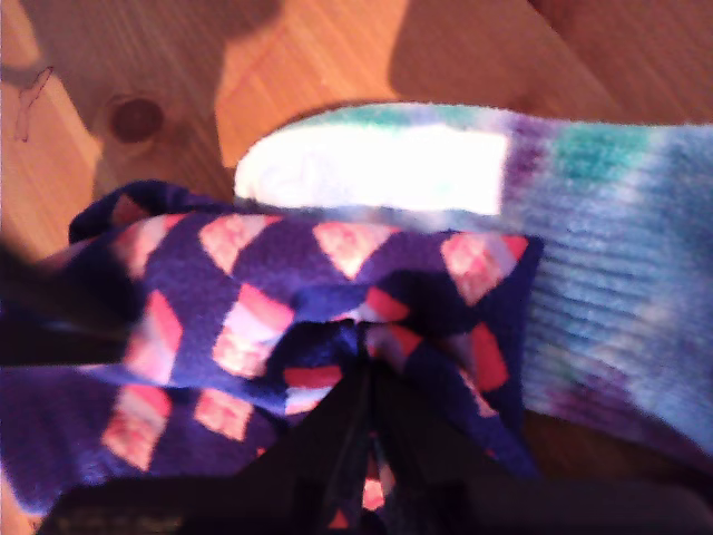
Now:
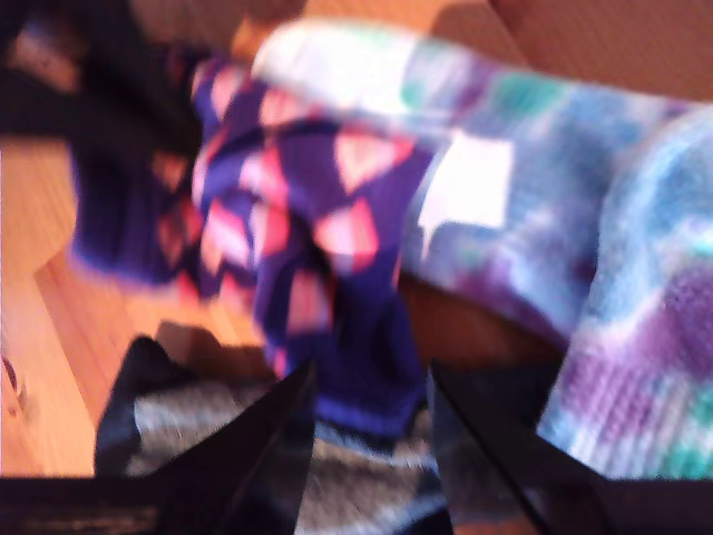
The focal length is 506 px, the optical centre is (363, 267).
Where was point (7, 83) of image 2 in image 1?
out of view
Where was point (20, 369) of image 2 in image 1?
hidden
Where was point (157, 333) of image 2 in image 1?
hidden
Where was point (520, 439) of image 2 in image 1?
on the gripper
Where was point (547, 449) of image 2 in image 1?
on the gripper
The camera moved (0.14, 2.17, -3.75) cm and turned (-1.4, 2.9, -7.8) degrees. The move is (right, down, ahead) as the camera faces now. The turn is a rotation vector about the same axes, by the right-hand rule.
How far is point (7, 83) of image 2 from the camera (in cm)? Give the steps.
Match in image 1: out of view, so can't triangulate
Estimated depth: about 13.2 cm
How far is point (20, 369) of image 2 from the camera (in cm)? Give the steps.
Match in image 1: hidden, so can't triangulate
Estimated depth: about 25.7 cm
